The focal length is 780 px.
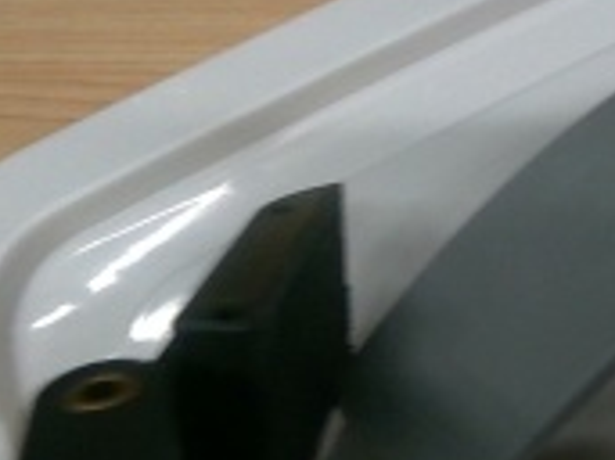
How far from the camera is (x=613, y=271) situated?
7.1 centimetres

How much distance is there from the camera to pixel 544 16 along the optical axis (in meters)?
0.144

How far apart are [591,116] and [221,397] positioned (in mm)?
46

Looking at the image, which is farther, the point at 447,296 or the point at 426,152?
the point at 426,152

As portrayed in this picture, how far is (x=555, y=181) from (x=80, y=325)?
0.085 metres

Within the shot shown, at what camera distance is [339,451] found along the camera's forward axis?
8.6 cm

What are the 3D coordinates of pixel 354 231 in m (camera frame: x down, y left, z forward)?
(0.000, -0.008, 0.131)

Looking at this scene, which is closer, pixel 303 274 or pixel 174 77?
pixel 303 274

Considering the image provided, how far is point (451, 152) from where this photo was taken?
134 mm

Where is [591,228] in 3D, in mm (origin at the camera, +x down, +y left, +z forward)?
(0, -28, 74)

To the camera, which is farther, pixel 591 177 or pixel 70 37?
pixel 70 37

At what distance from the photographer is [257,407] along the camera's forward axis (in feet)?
0.237

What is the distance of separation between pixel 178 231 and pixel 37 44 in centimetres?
6.1

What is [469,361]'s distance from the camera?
80 millimetres

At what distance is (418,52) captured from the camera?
0.143 m

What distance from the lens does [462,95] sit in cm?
14.0

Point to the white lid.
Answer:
(120, 195)
